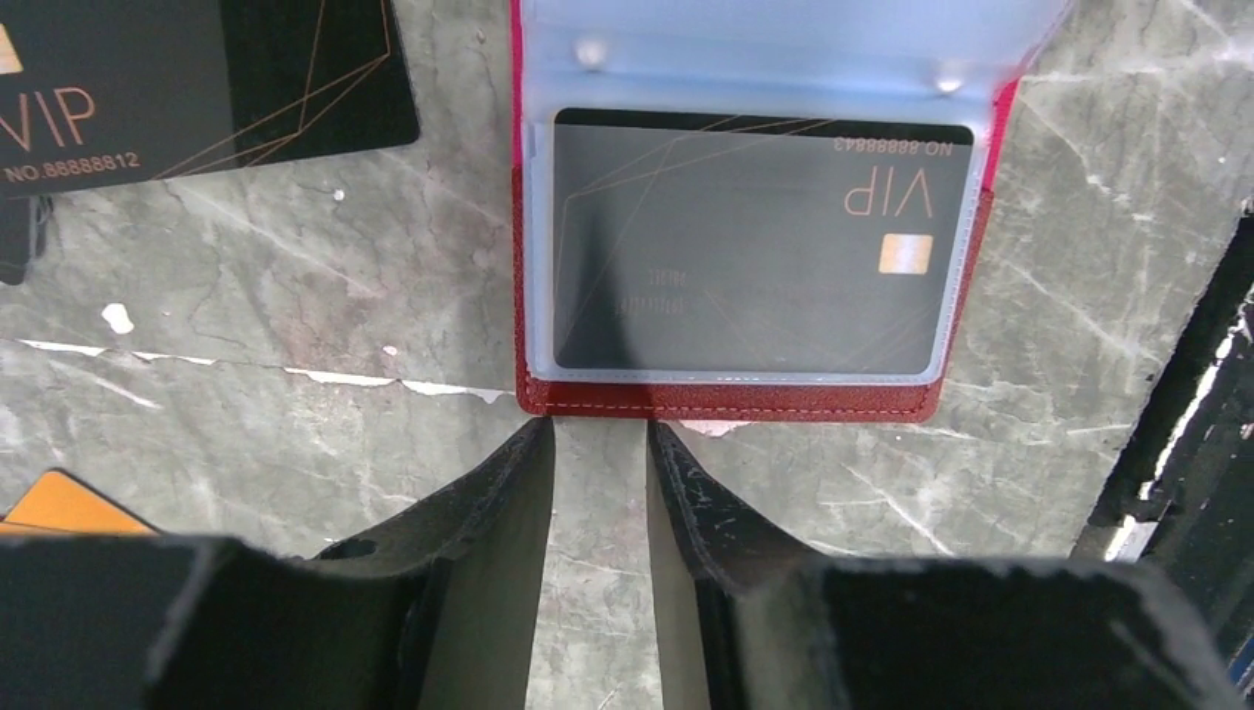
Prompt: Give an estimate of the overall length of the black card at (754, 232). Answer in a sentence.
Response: It comes to about 8.6 cm.

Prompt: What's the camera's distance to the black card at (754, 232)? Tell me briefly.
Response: Looks like 13.3 cm.

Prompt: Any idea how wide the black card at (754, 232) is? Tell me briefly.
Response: roughly 5.4 cm

